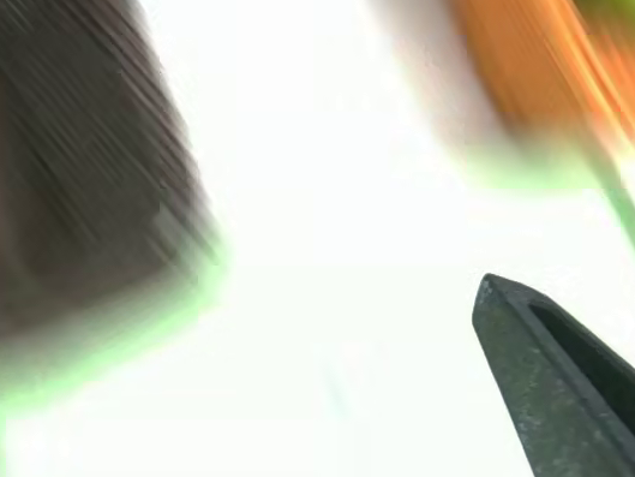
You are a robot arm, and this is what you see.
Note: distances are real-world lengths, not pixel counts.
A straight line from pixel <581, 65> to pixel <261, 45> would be 6 inches long.
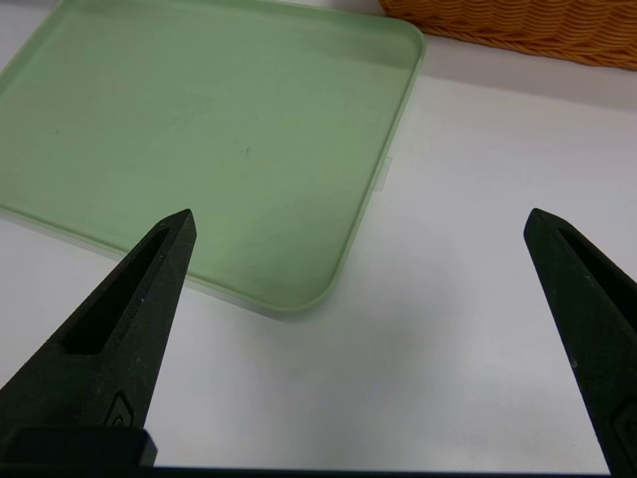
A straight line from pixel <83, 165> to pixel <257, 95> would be 6 inches long.
